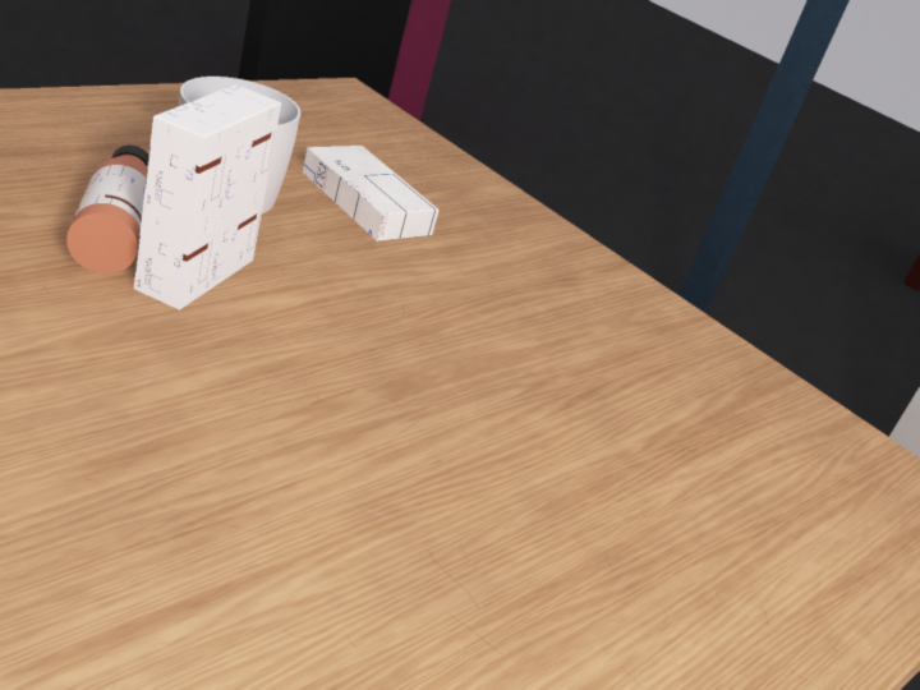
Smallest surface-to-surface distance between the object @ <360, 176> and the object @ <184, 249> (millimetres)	113
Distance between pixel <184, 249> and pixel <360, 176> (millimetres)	239
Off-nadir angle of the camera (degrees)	59
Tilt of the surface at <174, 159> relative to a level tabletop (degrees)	90
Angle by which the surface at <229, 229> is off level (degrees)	90
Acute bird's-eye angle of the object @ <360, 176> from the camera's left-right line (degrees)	53
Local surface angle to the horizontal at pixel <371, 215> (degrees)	89
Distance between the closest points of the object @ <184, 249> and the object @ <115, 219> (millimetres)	7
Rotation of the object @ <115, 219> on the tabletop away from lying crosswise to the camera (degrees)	84
